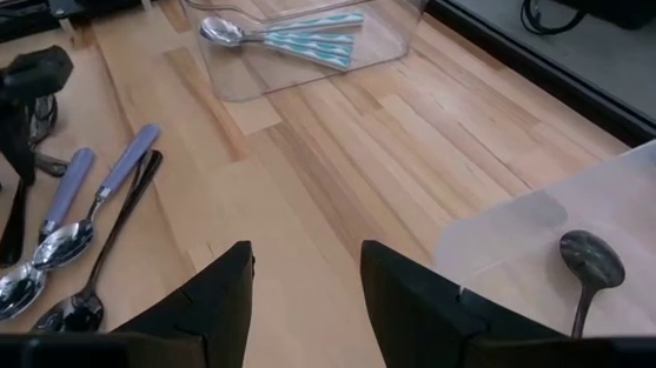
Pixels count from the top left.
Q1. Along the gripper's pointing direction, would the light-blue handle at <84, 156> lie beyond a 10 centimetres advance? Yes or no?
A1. yes

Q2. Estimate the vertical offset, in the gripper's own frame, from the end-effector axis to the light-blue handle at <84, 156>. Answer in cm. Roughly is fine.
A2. down 4 centimetres

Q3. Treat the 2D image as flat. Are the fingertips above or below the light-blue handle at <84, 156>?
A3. below

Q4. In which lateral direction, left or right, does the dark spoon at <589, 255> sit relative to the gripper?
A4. right

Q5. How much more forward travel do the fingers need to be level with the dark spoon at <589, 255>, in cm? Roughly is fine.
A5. 13 centimetres

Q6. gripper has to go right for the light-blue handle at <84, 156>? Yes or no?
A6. no

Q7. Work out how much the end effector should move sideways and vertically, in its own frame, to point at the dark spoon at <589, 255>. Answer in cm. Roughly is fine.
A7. right 21 centimetres, down 8 centimetres

